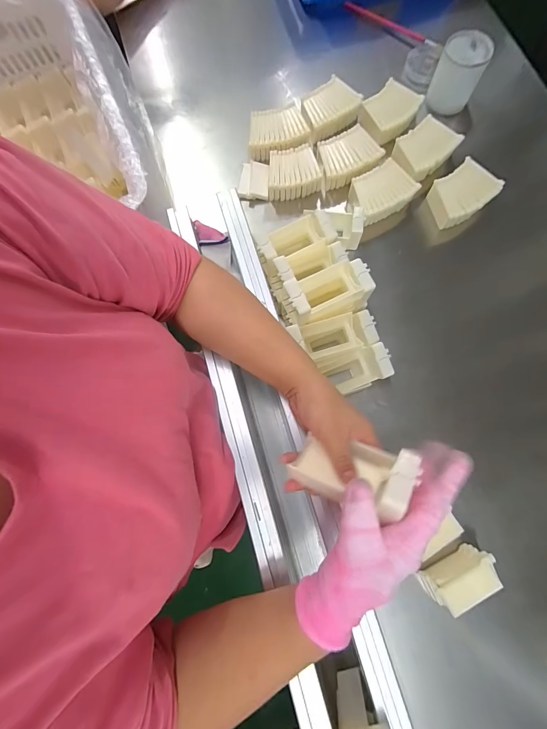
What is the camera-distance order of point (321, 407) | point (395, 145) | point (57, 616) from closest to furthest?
point (57, 616) < point (321, 407) < point (395, 145)

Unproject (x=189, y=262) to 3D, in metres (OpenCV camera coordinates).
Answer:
(-0.083, -0.102, 0.323)

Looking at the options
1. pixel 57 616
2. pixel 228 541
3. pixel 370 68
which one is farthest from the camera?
pixel 370 68

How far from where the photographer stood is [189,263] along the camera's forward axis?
323mm

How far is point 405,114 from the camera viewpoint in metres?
0.59

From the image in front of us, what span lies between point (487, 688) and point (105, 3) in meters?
1.52

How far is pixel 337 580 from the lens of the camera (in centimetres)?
23.9

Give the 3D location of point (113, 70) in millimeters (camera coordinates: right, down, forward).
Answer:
(-290, -531, 586)

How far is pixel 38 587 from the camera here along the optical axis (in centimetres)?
17.4

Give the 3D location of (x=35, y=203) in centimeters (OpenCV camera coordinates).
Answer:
(-14.2, -9.6, 19.3)

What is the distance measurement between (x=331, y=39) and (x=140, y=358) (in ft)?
3.25

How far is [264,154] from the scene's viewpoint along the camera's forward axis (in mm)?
613

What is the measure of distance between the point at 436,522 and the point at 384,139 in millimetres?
666

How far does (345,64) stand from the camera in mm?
825

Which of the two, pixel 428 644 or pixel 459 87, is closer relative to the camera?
pixel 428 644

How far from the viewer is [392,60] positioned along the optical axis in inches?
29.90

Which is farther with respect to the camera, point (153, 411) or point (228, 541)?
point (228, 541)

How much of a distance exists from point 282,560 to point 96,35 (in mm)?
897

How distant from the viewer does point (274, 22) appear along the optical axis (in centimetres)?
78.5

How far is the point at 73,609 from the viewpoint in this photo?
0.598 ft

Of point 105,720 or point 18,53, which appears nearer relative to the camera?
point 105,720

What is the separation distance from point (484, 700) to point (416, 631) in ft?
0.40

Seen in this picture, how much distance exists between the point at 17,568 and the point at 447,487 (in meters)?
0.28
